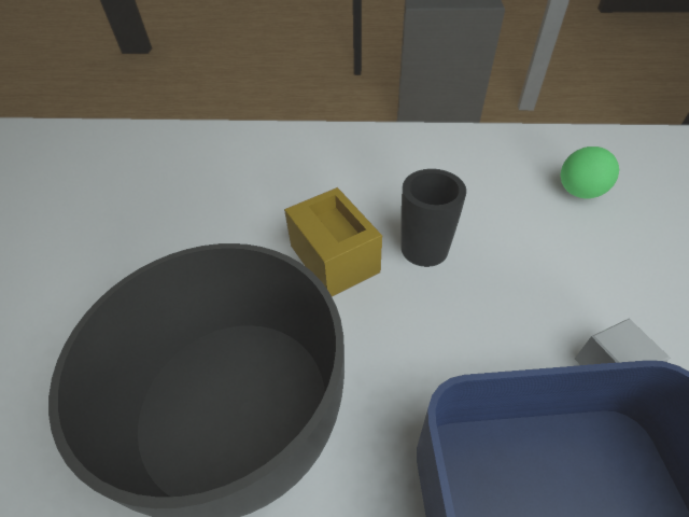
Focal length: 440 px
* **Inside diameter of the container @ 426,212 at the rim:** 1.3 inches
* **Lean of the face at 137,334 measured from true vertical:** 7 deg
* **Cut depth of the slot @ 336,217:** 0.5 inches
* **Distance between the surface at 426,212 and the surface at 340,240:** 2.6 inches
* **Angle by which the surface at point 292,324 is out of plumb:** 16 deg
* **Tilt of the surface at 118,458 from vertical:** 12 deg
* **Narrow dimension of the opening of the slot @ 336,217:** 0.9 inches
